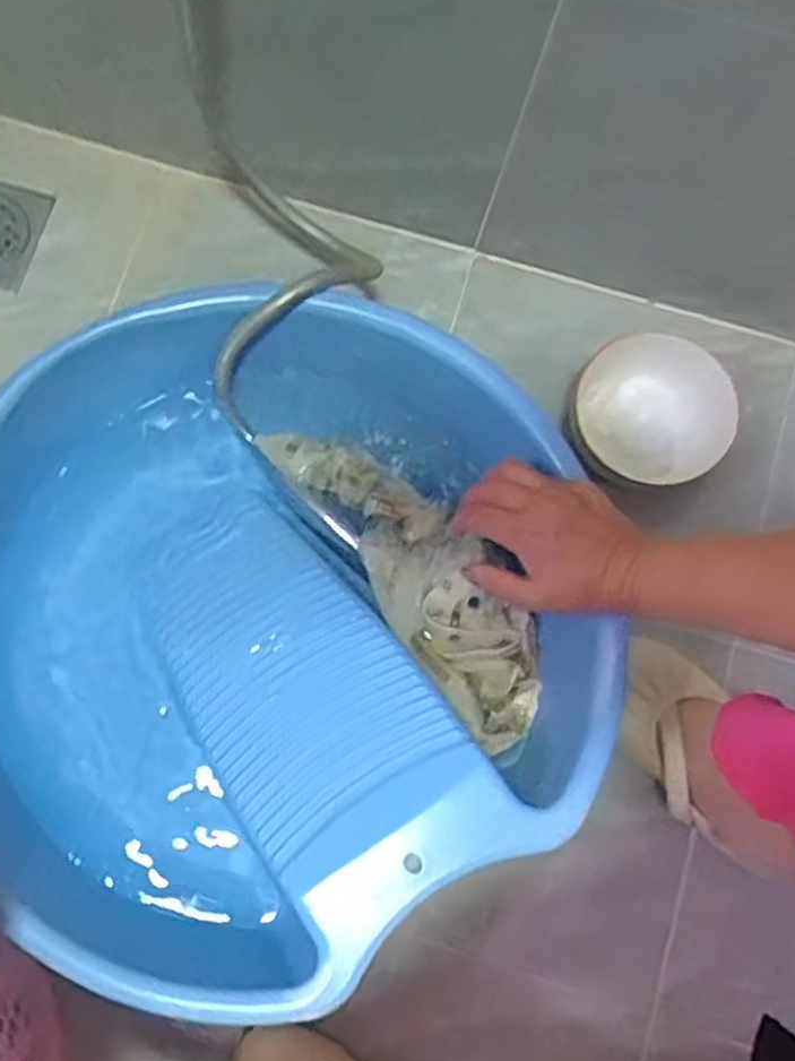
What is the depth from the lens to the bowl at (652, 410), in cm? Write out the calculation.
Edges: (564, 412), (739, 412)
Actual size across the view ≈ 14.7 cm
Apparent size = 739 − 564 = 175 px
Focal length ≈ 850 px
Depth = focal length × actual size / apparent size = 850 × 14.7 / 175 = 71.4 cm
